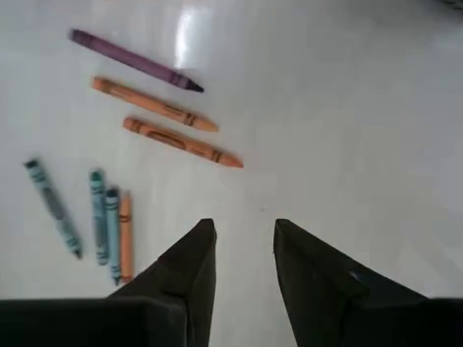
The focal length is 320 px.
Report fingertip-to-loose crayons at (178, 142) range. [inches]
Approx. 5.0 inches.
